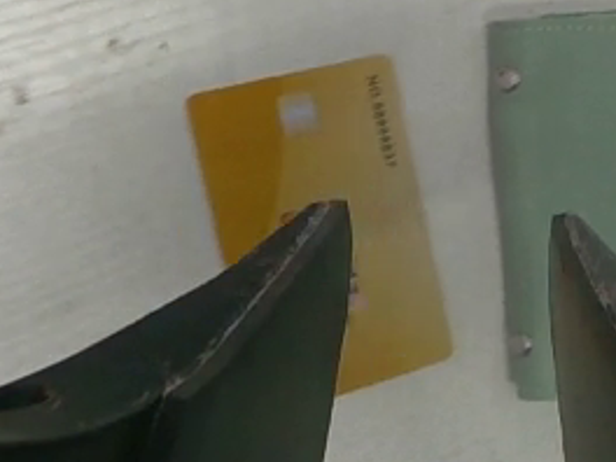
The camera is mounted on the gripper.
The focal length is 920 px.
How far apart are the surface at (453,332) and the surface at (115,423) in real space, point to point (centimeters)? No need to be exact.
19 centimeters
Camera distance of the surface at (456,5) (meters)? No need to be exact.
0.24 meters
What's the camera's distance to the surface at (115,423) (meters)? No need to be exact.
0.07 meters
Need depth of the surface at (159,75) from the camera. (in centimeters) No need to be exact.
23 centimeters
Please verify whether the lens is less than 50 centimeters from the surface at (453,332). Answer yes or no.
Yes
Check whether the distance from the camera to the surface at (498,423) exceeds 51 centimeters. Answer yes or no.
No
